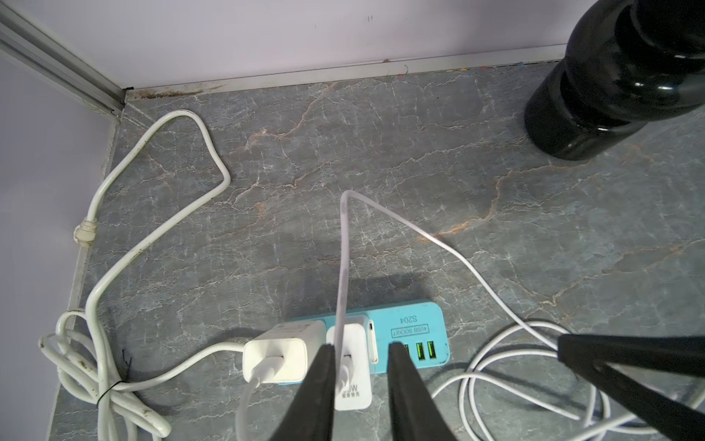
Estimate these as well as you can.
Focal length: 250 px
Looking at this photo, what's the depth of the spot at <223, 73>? Estimated at 35.3 centimetres.
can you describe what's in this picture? a power strip with a blue top sits on a grey, marble-patterned surface, with white chargers plugged into it and white cables looped around on both sides. dark gripper fingers reach in from the bottom, and a shiny black object stands in the top right corner. pale walls or panels run along the top and left.
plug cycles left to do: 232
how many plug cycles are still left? 232 plug cycles
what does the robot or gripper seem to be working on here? plugging in or unplugging a charger
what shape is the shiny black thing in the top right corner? rounded and bulging, with a cylindrical base
